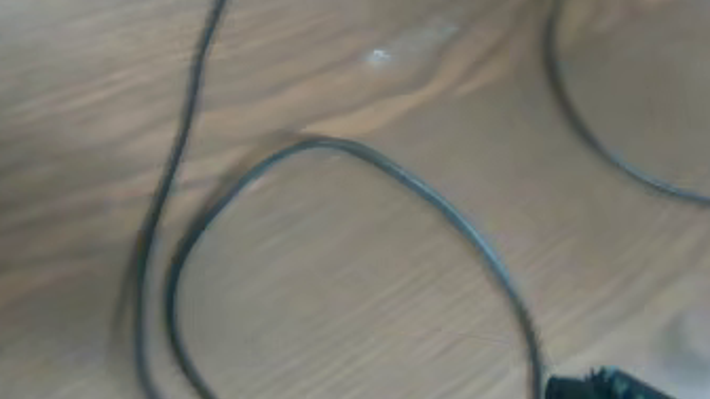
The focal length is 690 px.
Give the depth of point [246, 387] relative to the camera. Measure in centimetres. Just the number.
31.0
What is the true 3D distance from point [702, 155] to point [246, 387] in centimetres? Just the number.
38.3
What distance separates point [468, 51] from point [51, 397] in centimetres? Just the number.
33.7
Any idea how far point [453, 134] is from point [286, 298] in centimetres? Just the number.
16.0
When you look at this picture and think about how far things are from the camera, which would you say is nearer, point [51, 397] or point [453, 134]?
point [51, 397]
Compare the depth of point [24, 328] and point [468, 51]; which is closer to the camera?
point [24, 328]
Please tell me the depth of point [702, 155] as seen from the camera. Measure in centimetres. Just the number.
52.8
